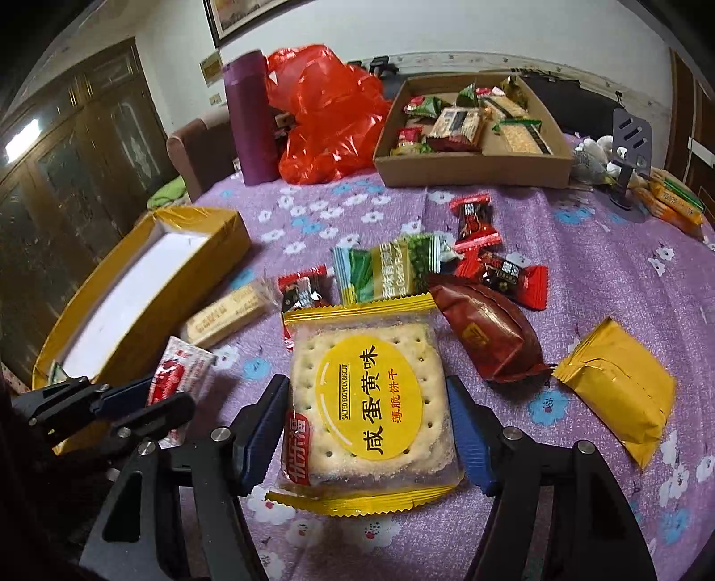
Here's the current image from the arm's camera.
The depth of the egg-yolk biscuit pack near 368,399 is 4.1 in.
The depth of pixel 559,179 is 7.8 in.
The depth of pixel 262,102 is 11.8 in.
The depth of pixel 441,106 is 12.1 in.
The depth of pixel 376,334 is 5.0 in.
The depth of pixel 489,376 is 4.4 in.
